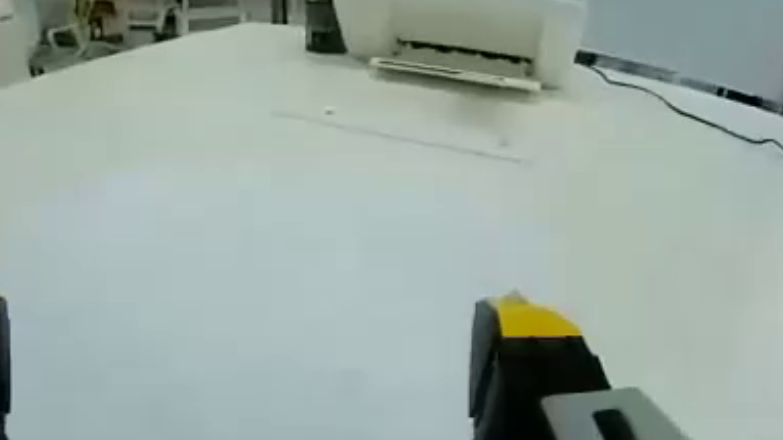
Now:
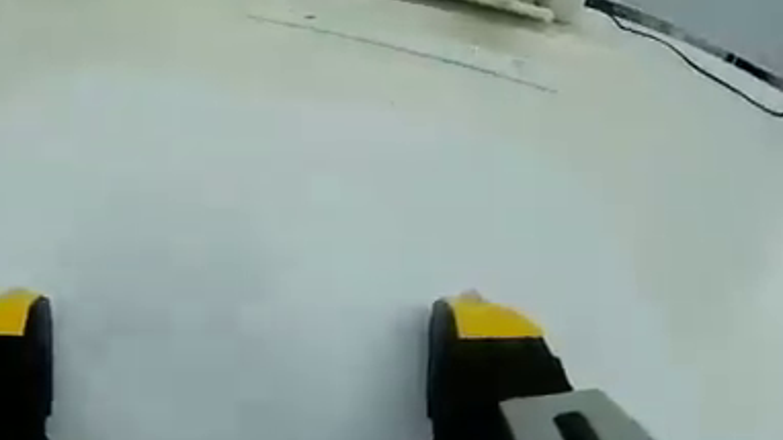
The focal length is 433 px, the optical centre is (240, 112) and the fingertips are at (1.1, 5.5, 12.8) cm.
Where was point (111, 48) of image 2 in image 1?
[141, 147]
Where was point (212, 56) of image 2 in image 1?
[234, 156]
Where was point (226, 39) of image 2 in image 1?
[245, 138]
